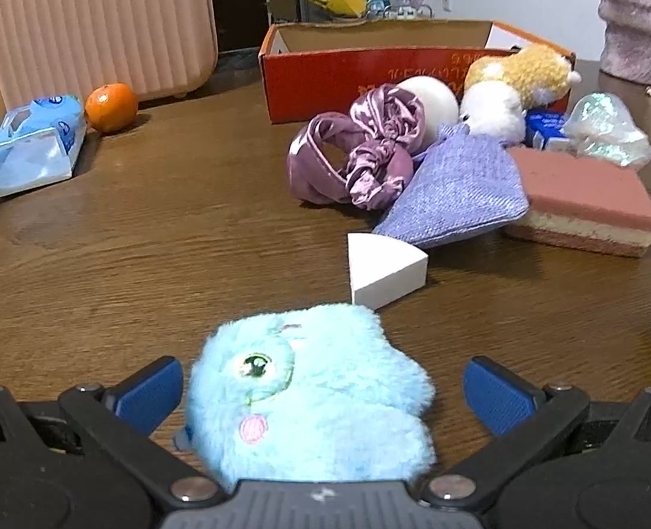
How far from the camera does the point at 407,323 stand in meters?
0.206

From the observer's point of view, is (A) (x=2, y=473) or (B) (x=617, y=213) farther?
(B) (x=617, y=213)

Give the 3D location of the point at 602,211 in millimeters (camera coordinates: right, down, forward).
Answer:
(160, -29, 218)

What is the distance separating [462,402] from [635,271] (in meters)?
0.149

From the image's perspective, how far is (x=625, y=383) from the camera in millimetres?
163

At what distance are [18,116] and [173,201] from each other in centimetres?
24.0

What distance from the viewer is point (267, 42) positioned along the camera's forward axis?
1.397 feet

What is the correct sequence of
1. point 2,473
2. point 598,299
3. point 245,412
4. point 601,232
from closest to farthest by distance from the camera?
1. point 2,473
2. point 245,412
3. point 598,299
4. point 601,232

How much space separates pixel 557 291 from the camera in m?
0.213

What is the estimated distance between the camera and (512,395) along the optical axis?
0.357 ft

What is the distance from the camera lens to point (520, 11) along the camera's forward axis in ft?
3.899

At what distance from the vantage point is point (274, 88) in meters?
0.393

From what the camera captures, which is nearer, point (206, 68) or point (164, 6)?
point (164, 6)

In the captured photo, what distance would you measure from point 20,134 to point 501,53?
0.467 m

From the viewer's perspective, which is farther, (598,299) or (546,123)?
(546,123)

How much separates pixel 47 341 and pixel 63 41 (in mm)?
425

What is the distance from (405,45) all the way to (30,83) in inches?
20.55

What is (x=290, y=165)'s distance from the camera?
0.273 m

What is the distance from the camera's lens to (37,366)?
19.2 centimetres

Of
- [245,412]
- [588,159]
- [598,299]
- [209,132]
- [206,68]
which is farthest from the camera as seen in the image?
[206,68]

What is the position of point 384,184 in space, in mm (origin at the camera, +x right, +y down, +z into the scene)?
(34, -46, 252)

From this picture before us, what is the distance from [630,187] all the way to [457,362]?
17.2 centimetres

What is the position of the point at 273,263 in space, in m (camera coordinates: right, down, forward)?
(-0.029, -0.001, 0.248)
